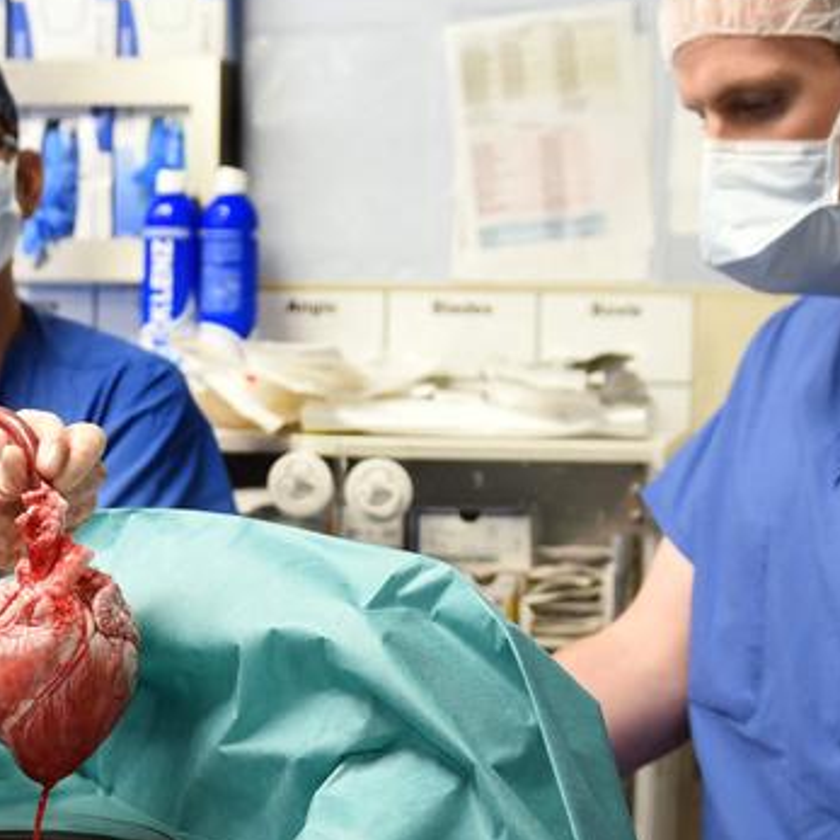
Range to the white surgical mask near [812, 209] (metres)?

about 2.319 metres

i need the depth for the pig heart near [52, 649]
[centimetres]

about 187.5 centimetres

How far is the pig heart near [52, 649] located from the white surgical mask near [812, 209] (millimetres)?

about 764 millimetres

